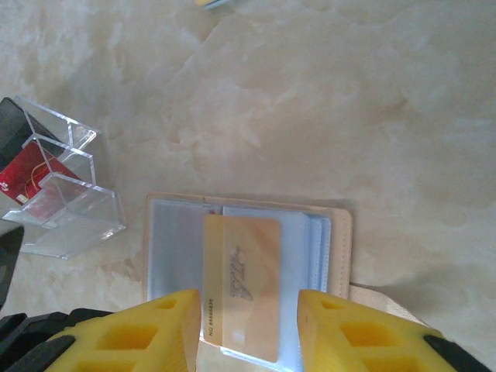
(1) Would you say the card holder at column 317, row 232 is left or right of the gripper?
Solution: Right
(2) right of the claw: the dark red credit card at column 31, row 174?
Solution: No
(3) Work out how far the gripper fingertips are from the gold-tan credit card at column 240, row 282. In meters, please. Roughly is fine.
Solution: 0.10 m
(4) remaining TCP advance to the dark red credit card at column 31, row 174? In meters, please. Roughly is fine.
Solution: 0.17 m
